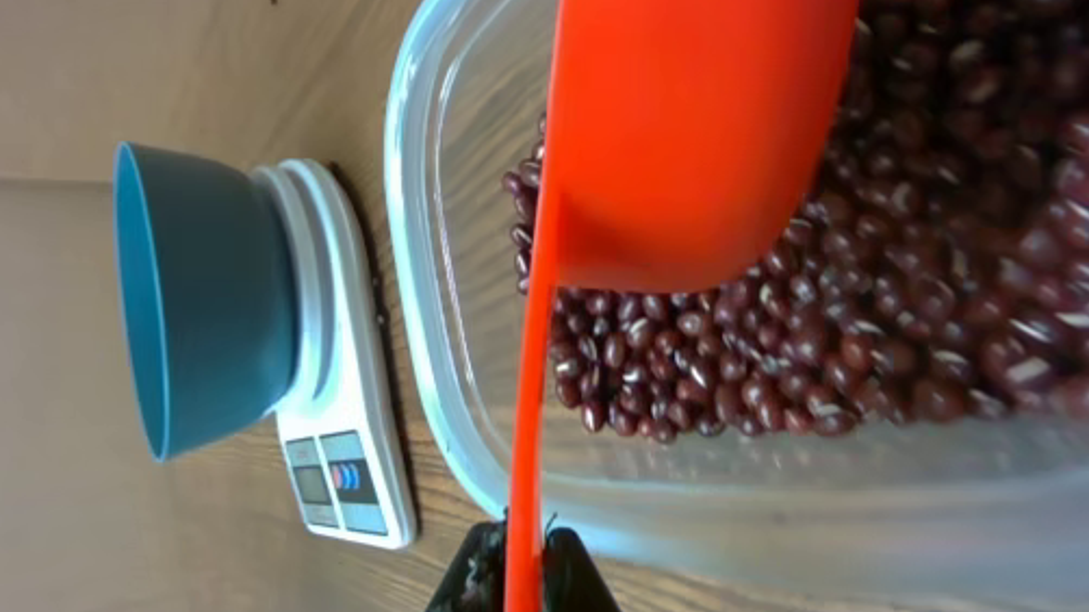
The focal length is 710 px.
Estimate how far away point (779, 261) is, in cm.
13.8
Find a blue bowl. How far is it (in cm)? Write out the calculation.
Position in the image: (196, 220)
Endpoints: (190, 157), (225, 435)
Size in pixels = √((225 − 190)² + (435 − 157)²) = 280 px
Real size ≈ 13.6 cm
Distance from the camera = focal length × real size ÷ size in pixels = 710 × 13.6 ÷ 280 = 34.5 cm
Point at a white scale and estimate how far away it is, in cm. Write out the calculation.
Position in the image: (337, 426)
Endpoints: (288, 161), (359, 540)
Size in pixels = √((359 − 288)² + (540 − 161)²) = 386 px
Real size ≈ 21.0 cm
Distance from the camera = focal length × real size ÷ size in pixels = 710 × 21.0 ÷ 386 = 38.6 cm
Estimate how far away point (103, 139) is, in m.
0.851
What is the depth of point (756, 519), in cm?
18.4
